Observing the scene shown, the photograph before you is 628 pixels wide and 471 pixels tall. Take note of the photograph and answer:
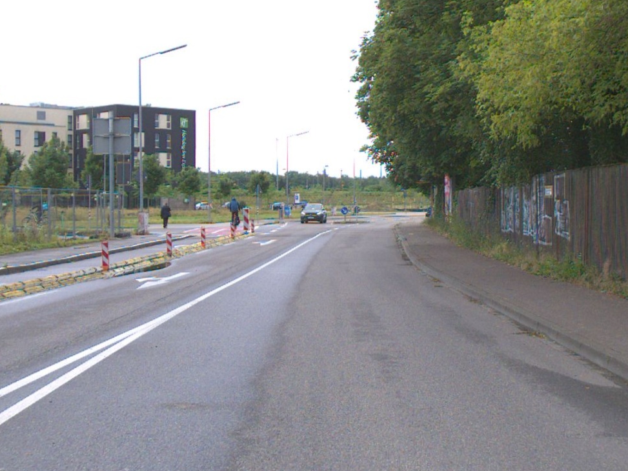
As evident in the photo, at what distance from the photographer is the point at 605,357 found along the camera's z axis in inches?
420

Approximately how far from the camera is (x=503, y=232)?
30.8 m

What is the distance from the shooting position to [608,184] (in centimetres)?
1877

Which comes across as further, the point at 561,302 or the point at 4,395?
the point at 561,302

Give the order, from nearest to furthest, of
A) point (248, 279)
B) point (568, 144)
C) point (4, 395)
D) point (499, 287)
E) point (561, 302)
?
point (4, 395), point (561, 302), point (499, 287), point (248, 279), point (568, 144)

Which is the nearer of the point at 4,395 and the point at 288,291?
the point at 4,395

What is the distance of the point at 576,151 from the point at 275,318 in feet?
45.4

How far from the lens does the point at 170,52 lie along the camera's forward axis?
167 ft

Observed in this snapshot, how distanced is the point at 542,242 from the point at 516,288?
212 inches

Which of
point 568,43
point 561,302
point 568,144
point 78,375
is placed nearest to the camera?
point 78,375

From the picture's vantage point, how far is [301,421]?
7.72 m

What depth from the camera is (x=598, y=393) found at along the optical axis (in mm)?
9112

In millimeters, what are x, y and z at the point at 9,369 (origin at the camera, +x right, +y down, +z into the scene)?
(-2865, 1199, 9913)

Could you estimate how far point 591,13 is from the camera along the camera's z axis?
11.2 meters

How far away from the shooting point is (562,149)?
2791 cm

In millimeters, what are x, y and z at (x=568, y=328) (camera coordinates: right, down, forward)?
(3115, 1089, 12735)

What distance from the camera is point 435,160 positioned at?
32.0m

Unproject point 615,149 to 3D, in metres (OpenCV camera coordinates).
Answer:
(6.36, -1.73, 21.80)

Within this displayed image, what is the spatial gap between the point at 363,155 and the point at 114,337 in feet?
169

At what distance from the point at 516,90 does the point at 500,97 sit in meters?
1.68

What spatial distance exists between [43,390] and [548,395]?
13.9 feet

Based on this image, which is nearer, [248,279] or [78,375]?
[78,375]

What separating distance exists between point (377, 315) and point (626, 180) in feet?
18.1
